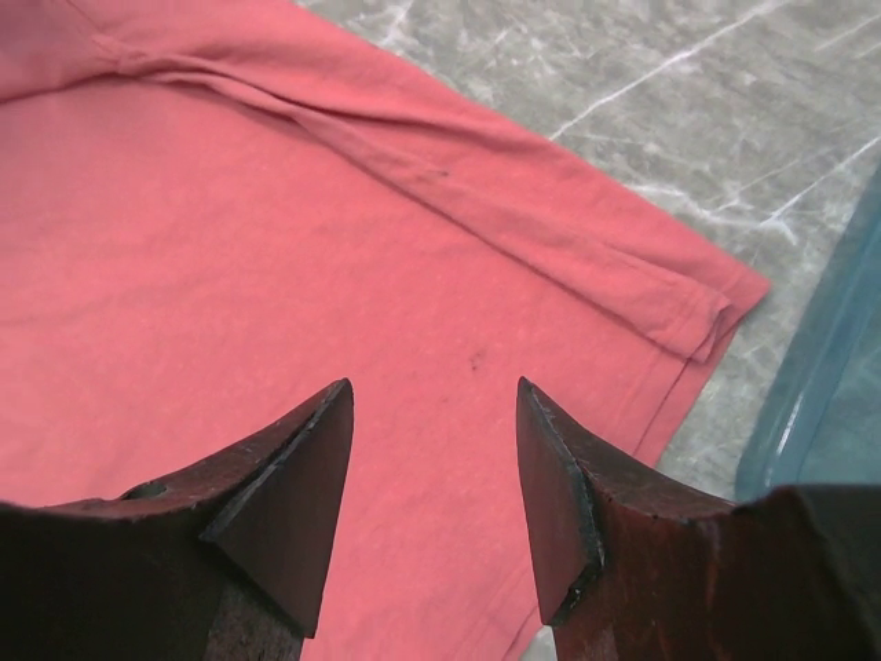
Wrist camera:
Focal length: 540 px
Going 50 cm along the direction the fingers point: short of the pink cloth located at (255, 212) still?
No.
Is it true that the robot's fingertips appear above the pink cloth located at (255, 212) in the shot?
No.
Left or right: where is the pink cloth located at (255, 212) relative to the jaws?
left
